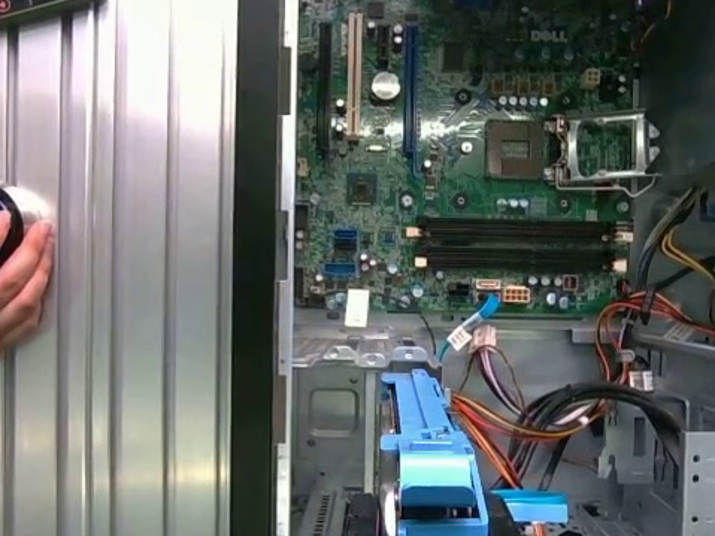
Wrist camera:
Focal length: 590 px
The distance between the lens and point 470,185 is 42.3 centimeters.
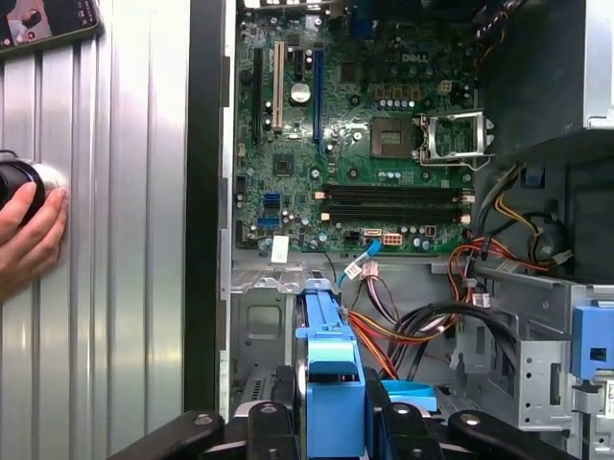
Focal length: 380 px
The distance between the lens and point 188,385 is 23.0 centimeters.
